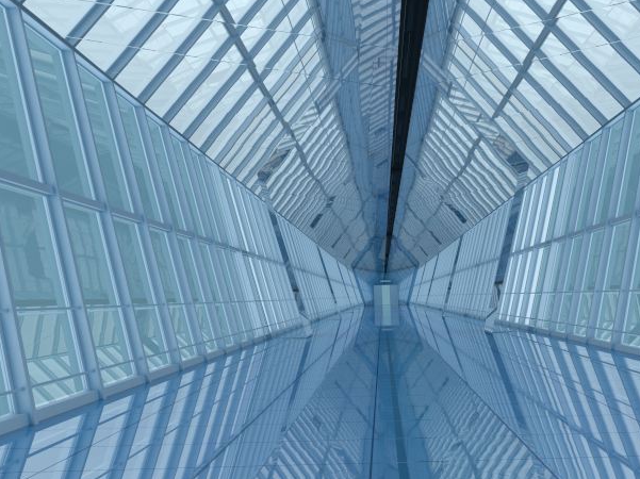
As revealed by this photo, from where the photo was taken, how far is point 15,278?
28671 mm

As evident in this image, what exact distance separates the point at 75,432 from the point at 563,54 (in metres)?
7.51

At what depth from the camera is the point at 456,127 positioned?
15.7 metres

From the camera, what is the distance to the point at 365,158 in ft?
61.1

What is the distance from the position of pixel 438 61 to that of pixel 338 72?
1.48 metres

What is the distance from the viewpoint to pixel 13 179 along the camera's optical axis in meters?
9.43

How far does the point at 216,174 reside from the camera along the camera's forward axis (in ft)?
81.2

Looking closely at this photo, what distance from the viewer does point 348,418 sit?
26.6 ft

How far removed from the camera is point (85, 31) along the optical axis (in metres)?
11.6

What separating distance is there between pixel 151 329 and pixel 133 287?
126cm

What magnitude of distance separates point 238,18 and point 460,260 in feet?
115

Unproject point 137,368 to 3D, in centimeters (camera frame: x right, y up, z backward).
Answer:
(-232, -157, -1247)

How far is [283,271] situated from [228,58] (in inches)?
538

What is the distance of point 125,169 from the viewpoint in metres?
14.7

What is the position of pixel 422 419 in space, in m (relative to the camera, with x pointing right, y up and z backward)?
(0.83, -1.40, -7.87)

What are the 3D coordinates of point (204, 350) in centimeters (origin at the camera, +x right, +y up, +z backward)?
(-194, -179, -1641)

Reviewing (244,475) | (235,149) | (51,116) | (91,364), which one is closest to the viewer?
(244,475)

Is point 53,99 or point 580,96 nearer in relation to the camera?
point 580,96

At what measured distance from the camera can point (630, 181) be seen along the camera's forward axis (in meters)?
31.3

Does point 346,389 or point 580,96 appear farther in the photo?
point 580,96

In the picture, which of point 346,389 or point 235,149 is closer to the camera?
point 346,389

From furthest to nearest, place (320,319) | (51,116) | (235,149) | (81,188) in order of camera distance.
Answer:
(320,319)
(51,116)
(81,188)
(235,149)

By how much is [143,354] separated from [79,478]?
6659 mm
